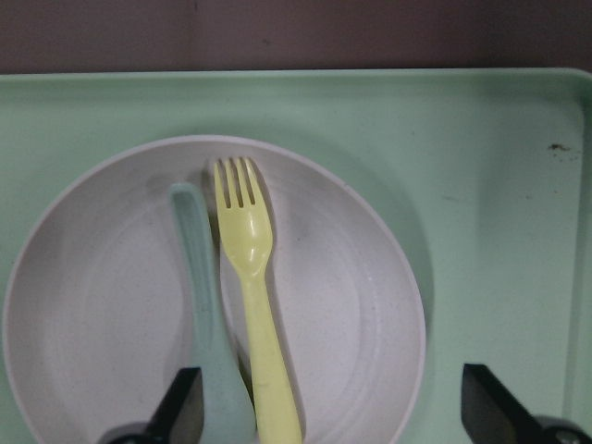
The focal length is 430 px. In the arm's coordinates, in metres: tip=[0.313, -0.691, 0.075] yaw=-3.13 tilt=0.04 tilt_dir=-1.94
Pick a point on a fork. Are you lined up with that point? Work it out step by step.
Fork: pixel (243, 217)
Spot straight below the gripper: (318, 322)
Error right in the picture ≈ -0.036 m
Error up in the picture ≈ 0.057 m
Picture right, in the arm's axes = (cos(yaw), sin(yaw)) = (cos(-3.13), sin(-3.13)) = (-1.000, -0.012)
Picture up, in the arm's axes = (-sin(yaw), cos(yaw)) = (0.012, -1.000)
Move = error right * picture right + error up * picture up = -0.036 * (-1.000, -0.012) + 0.057 * (0.012, -1.000) = (0.037, -0.057) m
Goal = tip + move = (0.313, -0.691) + (0.037, -0.057) = (0.350, -0.748) m
Length of the move = sqrt(0.037^2 + (-0.057)^2) = 0.068 m
Lined up (within 0.02 m)? 0.068 >= 0.02, so no
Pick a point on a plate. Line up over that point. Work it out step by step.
Plate: pixel (97, 332)
Spot straight below the gripper: (318, 322)
Error right in the picture ≈ -0.114 m
Error up in the picture ≈ -0.001 m
Picture right, in the arm's axes = (cos(yaw), sin(yaw)) = (cos(-3.13), sin(-3.13)) = (-1.000, -0.012)
Picture up, in the arm's axes = (-sin(yaw), cos(yaw)) = (0.012, -1.000)
Move = error right * picture right + error up * picture up = -0.114 * (-1.000, -0.012) + (-0.001) * (0.012, -1.000) = (0.114, 0.002) m
Goal = tip + move = (0.313, -0.691) + (0.114, 0.002) = (0.427, -0.689) m
Length of the move = sqrt(0.114^2 + 0.002^2) = 0.114 m
Lined up already (within 0.02 m)? 0.114 >= 0.02, so no
